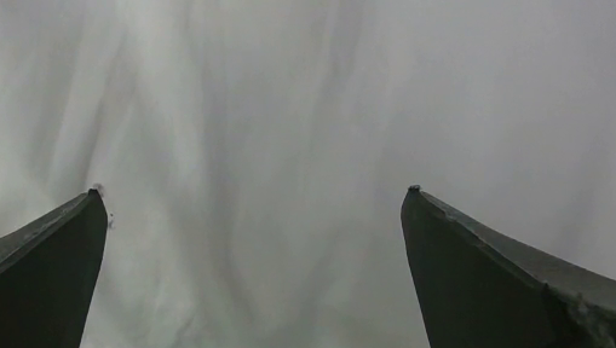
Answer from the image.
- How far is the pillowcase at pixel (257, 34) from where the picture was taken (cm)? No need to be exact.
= 22
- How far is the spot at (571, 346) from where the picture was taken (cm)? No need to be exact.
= 7
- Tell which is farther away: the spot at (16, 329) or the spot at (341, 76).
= spot at (341, 76)
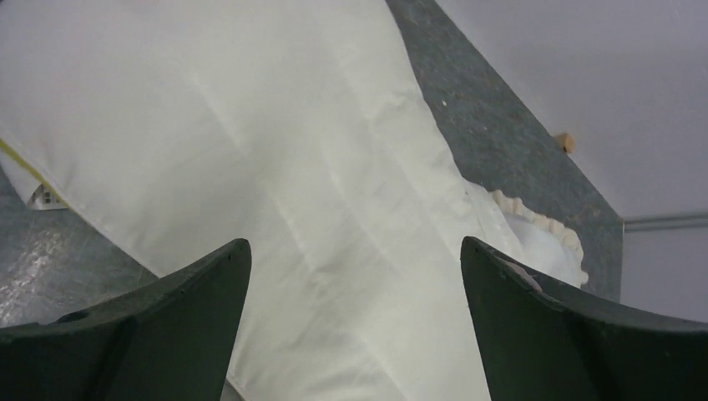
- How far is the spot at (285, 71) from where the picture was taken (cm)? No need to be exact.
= 29
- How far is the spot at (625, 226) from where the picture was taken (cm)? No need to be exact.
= 89
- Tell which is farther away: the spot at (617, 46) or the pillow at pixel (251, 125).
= spot at (617, 46)
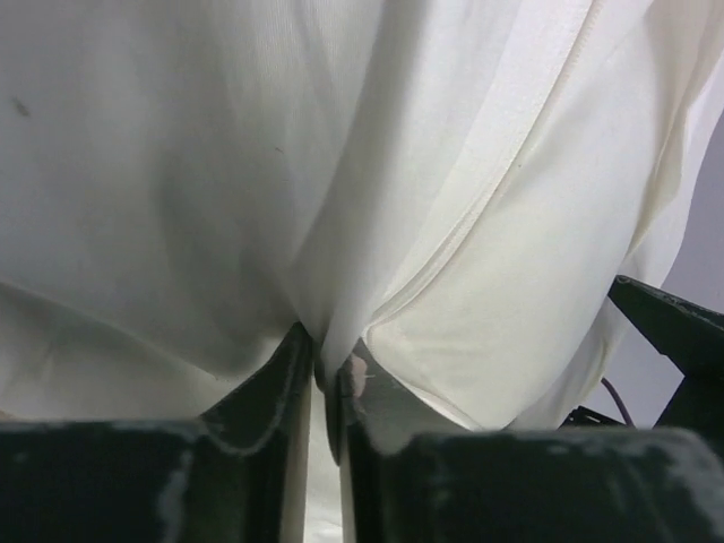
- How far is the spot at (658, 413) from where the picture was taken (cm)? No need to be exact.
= 73
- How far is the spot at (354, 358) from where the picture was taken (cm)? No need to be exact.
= 11
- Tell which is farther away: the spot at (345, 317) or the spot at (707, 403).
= spot at (707, 403)
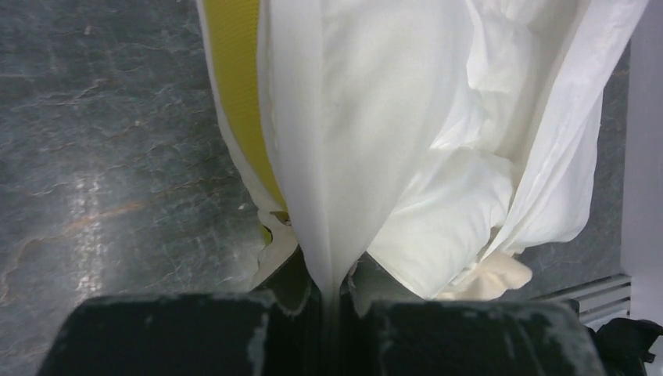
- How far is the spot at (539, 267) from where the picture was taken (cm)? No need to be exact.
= 53
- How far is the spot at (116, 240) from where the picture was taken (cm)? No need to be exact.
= 26
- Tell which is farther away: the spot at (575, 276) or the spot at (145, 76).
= spot at (575, 276)
